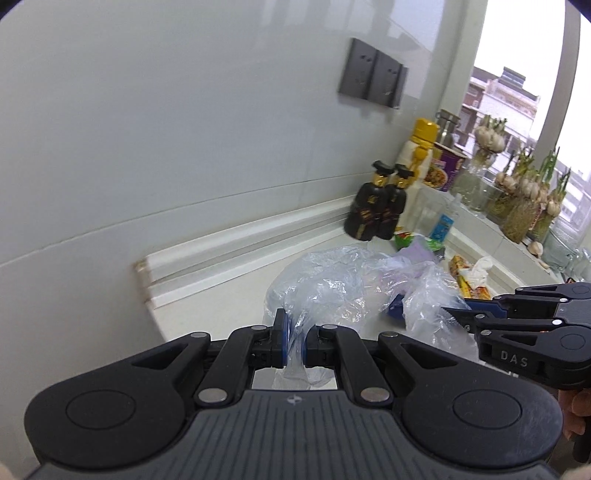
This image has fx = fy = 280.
Work out how far the point at column 395, row 68 is from the camera's viewpoint. Round it.
Approx. 37 cm.
Tell me how far it is between the point at column 458, row 237 and the point at column 184, row 38. Round it.
Approx. 60 cm.
Farther one, the point at column 234, row 89 or the point at column 106, row 132?
The point at column 234, row 89.
Compare the point at column 145, row 283 with the point at column 370, row 436: which one is closer to the camera?
The point at column 370, row 436.
